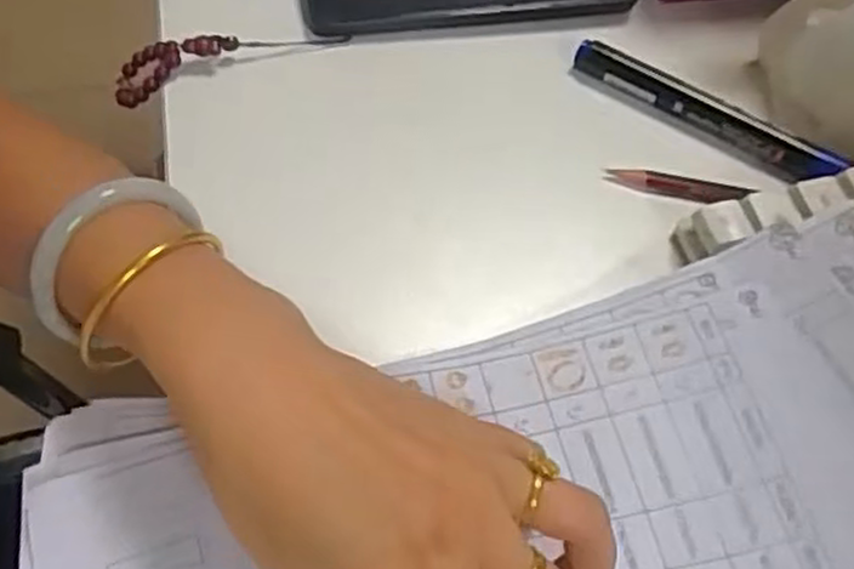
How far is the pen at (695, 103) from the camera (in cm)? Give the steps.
Edge pixels: (574, 52), (828, 175)
Physical size across the line of sight ≈ 13.1 cm
Size in pixels = √((828 - 574)² + (175 - 52)²) = 282 px
Focal length ≈ 860 px
Depth = focal length · physical size / size in pixels = 860 · 13.1 / 282 = 40.0 cm
